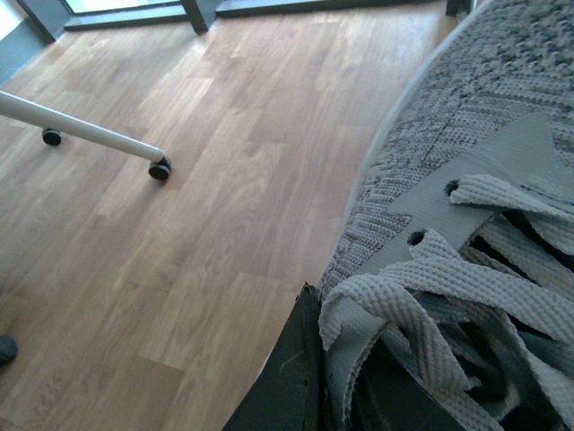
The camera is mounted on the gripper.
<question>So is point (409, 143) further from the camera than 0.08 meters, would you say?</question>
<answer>yes</answer>
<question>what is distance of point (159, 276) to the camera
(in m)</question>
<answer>Estimated at 0.711 meters.</answer>
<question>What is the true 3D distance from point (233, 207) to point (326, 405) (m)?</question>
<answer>The distance is about 0.703 meters.</answer>
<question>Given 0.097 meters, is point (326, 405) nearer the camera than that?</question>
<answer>yes</answer>
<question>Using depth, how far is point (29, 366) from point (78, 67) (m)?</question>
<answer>I get 1.140 meters.</answer>
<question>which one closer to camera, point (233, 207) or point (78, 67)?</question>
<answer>Point (233, 207) sits closer.</answer>
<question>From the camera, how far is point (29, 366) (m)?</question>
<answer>Roughly 0.678 meters.</answer>
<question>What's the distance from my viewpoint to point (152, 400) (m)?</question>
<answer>Point (152, 400) sits about 0.575 meters away.</answer>
